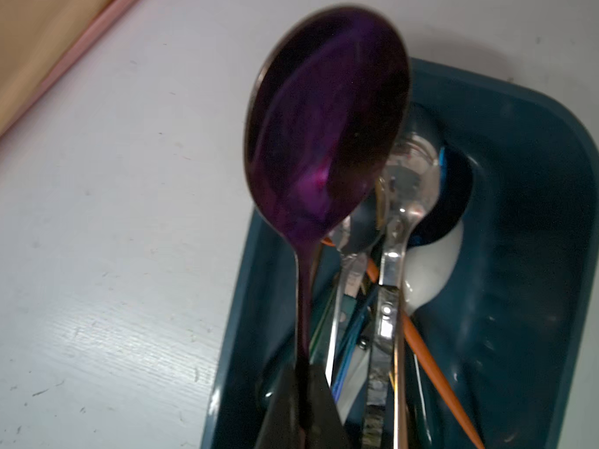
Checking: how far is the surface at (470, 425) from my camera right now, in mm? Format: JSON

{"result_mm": 172}

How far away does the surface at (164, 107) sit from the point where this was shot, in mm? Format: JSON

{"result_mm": 196}

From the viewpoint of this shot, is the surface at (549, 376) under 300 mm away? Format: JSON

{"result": true}

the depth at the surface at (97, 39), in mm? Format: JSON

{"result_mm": 190}

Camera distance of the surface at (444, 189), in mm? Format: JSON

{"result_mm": 164}

